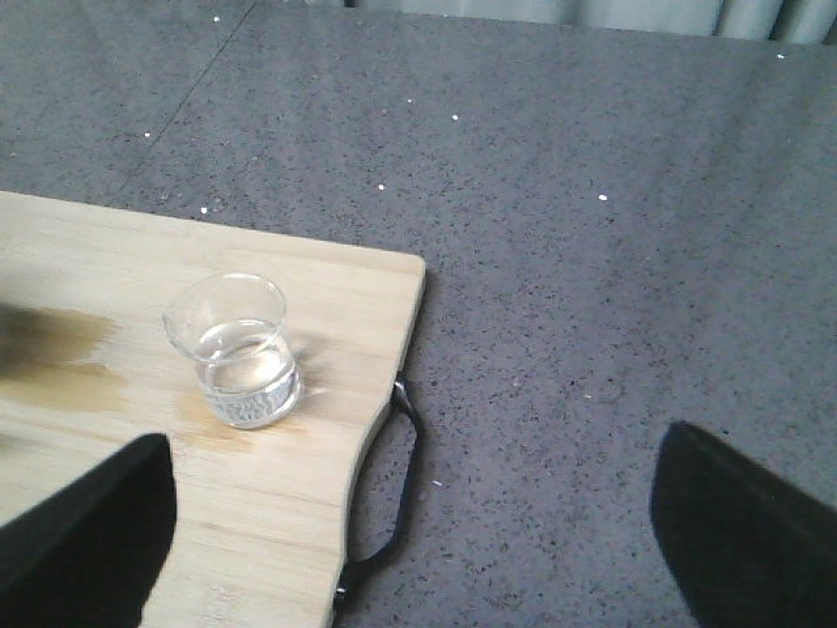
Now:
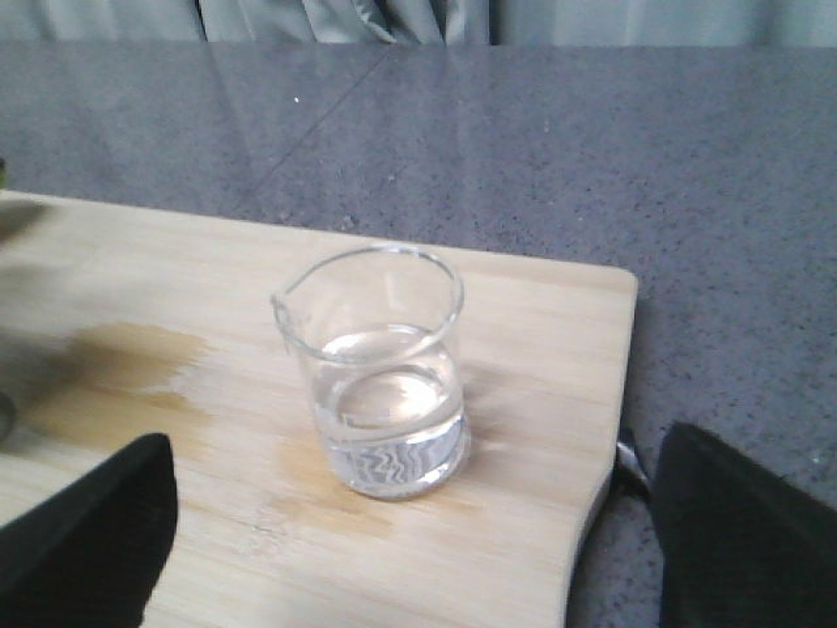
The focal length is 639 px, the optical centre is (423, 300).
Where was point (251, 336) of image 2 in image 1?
[148, 316]
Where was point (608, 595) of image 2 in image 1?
[382, 472]
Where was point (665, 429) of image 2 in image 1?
[431, 369]
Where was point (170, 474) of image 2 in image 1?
on the gripper
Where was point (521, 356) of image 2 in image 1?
[341, 326]
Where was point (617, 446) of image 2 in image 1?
[395, 385]
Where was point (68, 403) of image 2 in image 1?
[17, 374]
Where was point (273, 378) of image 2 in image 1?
[168, 349]
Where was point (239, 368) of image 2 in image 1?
[142, 342]
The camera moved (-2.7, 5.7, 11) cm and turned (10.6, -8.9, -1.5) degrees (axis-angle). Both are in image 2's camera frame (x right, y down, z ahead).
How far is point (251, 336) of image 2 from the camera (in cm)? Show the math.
In image 1: (148, 316)
Lens distortion: small
Corrected for the turn = (148, 316) rotated by (-10.6, 8.9, 1.5) degrees = (253, 427)
Disparity in y = 427 - 336 = 91 px
Pixels from centre = 427 - 300 = 127 px
Depth = (focal length * move down - pixels from centre * move ahead) / disparity = (639 * 5.7 - 127 * 11) / 91 = (3642.3 - 1397) / 91 = 2245.3 / 91 = 24.7 cm
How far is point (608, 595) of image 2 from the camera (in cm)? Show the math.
In image 1: (382, 472)
Lens distortion: small
Corrected for the turn = (382, 472) rotated by (-10.6, 8.9, 1.5) degrees = (476, 608)
Disparity in x = 476 - 608 = -132 px
Pixels from centre = 476 - 423 = 53 px
Depth = (focal length * move right - pixels from centre * move ahead) / disparity = (639 * (-2.7) - 53 * 11) / (-132) = (-1725.3 - 583) / (-132) = -2308.3 / (-132) = 17.5 cm
